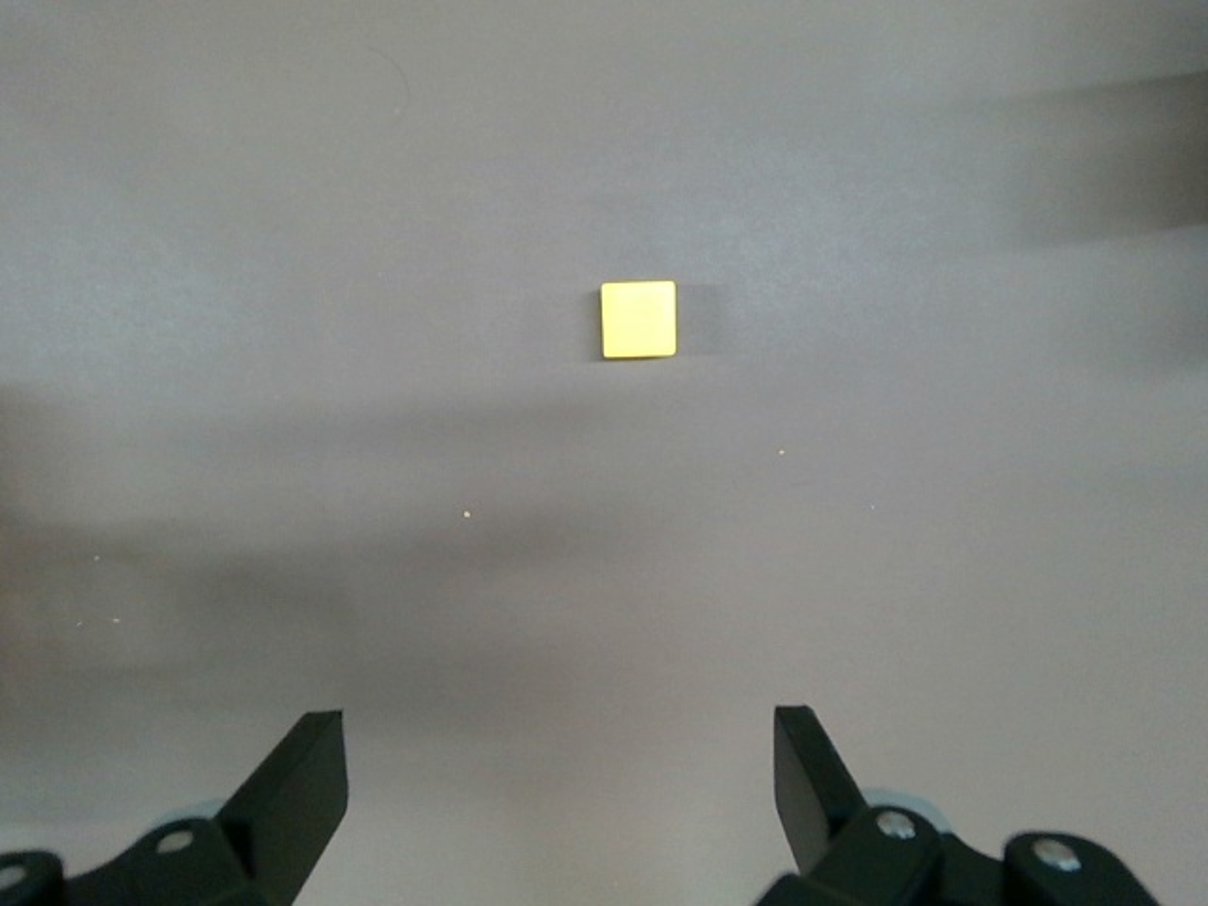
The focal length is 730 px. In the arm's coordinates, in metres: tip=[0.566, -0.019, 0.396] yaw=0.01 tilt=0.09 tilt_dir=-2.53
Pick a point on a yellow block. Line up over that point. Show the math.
Yellow block: at (638, 310)
Where the gripper would land: (627, 447)
Gap right in the image ≈ 0.011 m
Gap up in the image ≈ 0.100 m
Image right, in the arm's axes = (cos(yaw), sin(yaw)) = (cos(0.01), sin(0.01)) = (1.000, 0.010)
Image up, in the arm's axes = (-sin(yaw), cos(yaw)) = (-0.010, 1.000)
Move = gap right × image right + gap up × image up = 0.011 × (1.000, 0.010) + 0.100 × (-0.010, 1.000) = (0.010, 0.100) m
Target = tip + move = (0.566, -0.019) + (0.010, 0.100) = (0.576, 0.081) m
Distance to move = √(0.010² + 0.100²) = 0.100 m
Lined up already (within 0.02 m)? 0.100 ≥ 0.02, so no
